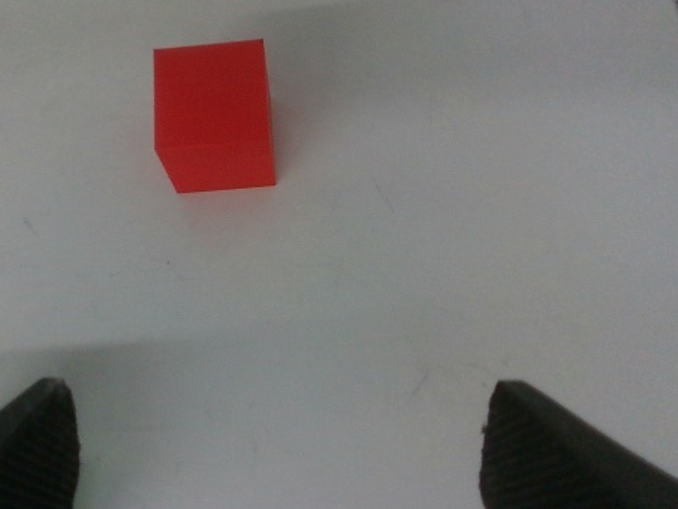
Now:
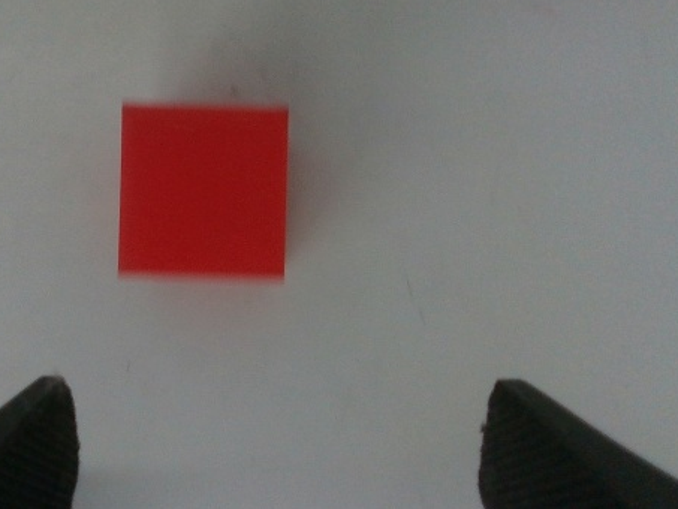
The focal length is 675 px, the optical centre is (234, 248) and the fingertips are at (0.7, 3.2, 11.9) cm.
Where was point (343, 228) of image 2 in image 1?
[319, 149]
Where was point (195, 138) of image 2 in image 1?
[202, 64]
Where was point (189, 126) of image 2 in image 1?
[198, 58]
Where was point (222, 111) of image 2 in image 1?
[218, 45]
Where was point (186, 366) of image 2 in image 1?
[210, 256]
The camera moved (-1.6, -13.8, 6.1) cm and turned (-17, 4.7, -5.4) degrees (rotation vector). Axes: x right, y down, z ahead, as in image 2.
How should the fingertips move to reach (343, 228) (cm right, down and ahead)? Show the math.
Match in image 1: (319, 149)
Lens distortion: small
Corrected for the turn = (319, 149) rotated by (17, -4.7, 5.4) degrees = (288, -63)
Parallax in y = -63 − 228 = -291 px
Pixels from centre = -63 − 248 = -311 px
Depth = (focal length × move down − pixels from centre × move ahead) ÷ parallax = (675 × (-13.8) − (-311) × 6.1) ÷ (-291) = (-9315 − (-1897.1)) ÷ (-291) = -7417.9 ÷ (-291) = 25.5 cm
Right of the camera = (x − centre x) × depth ÷ focal length = (343 − 234) × 25.5 ÷ 675 = 4.1 cm
Down from the camera = (y − centre y) × depth ÷ focal length = (228 − 248) × 25.5 ÷ 675 = -0.8 cm
Offset = (right, down, depth) − fingertips = (4.1, -0.8, 25.5) − (0.7, 3.2, 11.9) = (3.4, -4.0, 13.6) cm
Would closing now pinch that exact spot? no
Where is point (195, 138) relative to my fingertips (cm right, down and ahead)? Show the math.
Match in image 1: (202, 64)
Lens distortion: small
Corrected for the turn = (202, 64) rotated by (17, -4.7, 5.4) degrees = (168, -185)
Parallax in y = -185 − 138 = -323 px
Pixels from centre = -185 − 248 = -433 px
Depth = (focal length × move down − pixels from centre × move ahead) ÷ parallax = (675 × (-13.8) − (-433) × 6.1) ÷ (-323) = (-9315 − (-2641.3)) ÷ (-323) = -6673.7 ÷ (-323) = 20.7 cm
Right of the camera = (x − centre x) × depth ÷ focal length = (195 − 234) × 20.7 ÷ 675 = -1.2 cm
Down from the camera = (y − centre y) × depth ÷ focal length = (138 − 248) × 20.7 ÷ 675 = -3.4 cm
Offset = (right, down, depth) − fingertips = (-1.2, -3.4, 20.7) − (0.7, 3.2, 11.9) = (-1.9, -6.6, 8.8) cm
Would closing now pinch that exact spot? no
